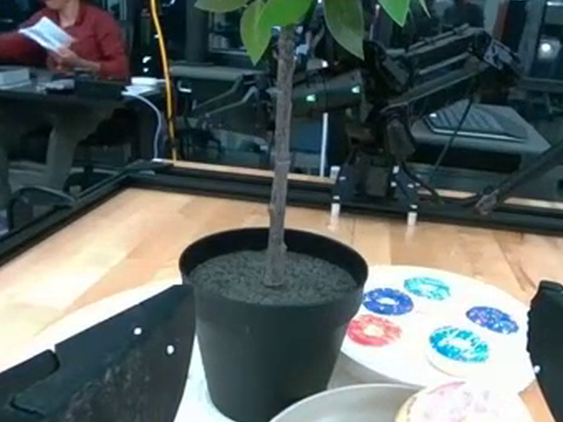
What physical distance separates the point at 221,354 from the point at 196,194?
475 millimetres

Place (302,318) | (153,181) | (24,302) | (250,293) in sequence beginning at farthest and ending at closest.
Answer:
(153,181), (24,302), (250,293), (302,318)

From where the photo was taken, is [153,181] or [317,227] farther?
[153,181]

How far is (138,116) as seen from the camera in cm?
198.2

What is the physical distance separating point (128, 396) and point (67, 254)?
543 millimetres

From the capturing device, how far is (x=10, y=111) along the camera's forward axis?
2.122m

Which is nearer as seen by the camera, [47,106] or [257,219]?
[257,219]

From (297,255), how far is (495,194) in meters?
0.472

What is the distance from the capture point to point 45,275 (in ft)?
1.734

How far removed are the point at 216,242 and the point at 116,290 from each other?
0.186 m

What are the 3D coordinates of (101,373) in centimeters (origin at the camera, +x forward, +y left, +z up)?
(6.8, 2.2, -2.0)

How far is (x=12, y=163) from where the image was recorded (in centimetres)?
228.2

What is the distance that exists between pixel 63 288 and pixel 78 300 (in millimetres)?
28

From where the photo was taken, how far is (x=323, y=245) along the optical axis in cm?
39.1

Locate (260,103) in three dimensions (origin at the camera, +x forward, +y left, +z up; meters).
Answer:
(0.614, 0.023, 0.122)

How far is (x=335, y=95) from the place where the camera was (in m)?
0.651

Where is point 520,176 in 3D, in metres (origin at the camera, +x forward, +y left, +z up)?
(0.750, -0.345, 0.050)

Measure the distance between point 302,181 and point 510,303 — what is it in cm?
40.7

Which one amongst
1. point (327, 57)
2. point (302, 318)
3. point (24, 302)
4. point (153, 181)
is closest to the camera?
point (302, 318)

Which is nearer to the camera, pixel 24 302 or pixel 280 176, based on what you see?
pixel 280 176

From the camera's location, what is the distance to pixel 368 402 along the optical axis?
1.131 feet

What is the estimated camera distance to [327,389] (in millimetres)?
375

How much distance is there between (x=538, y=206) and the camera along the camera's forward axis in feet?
2.696
